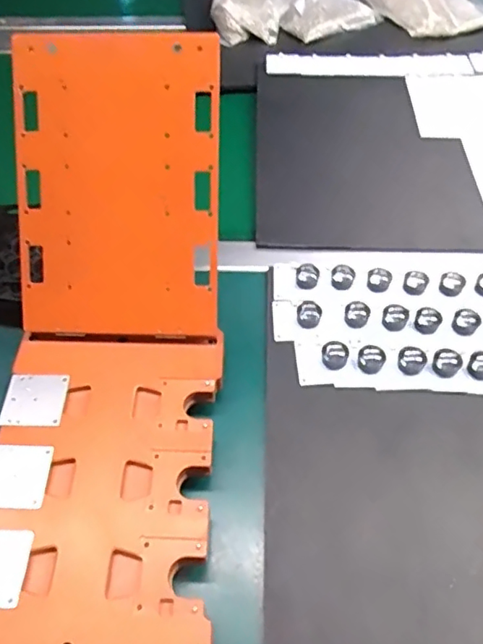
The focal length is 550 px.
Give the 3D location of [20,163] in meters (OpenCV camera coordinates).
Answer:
(-0.175, -0.126, 0.418)

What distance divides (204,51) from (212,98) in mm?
34

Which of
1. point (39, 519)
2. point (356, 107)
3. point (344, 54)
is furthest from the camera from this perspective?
point (344, 54)

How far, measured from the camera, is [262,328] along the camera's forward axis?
1.636 feet

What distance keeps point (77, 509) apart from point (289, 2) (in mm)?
793

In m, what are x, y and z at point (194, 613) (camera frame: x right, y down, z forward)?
(-0.030, 0.176, 0.341)

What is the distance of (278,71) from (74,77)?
16.52 inches

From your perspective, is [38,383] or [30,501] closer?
[30,501]

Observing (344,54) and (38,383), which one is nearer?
(38,383)

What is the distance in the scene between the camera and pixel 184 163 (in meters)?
0.42

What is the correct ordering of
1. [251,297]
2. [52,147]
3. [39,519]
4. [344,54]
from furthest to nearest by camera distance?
[344,54], [251,297], [52,147], [39,519]

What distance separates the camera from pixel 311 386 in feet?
1.53

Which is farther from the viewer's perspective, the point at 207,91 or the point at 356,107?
the point at 356,107

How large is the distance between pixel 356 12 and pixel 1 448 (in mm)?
809

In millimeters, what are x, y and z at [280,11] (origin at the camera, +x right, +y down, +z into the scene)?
(58, -475, 814)

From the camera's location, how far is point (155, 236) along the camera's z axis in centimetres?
42.9

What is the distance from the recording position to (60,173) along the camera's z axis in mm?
420

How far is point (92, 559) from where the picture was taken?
1.178 ft

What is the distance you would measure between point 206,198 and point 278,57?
1.467 ft

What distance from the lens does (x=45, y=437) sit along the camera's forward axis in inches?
15.98

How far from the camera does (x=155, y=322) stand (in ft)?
1.46

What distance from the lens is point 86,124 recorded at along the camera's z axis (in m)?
0.41

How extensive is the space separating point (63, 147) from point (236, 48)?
501mm
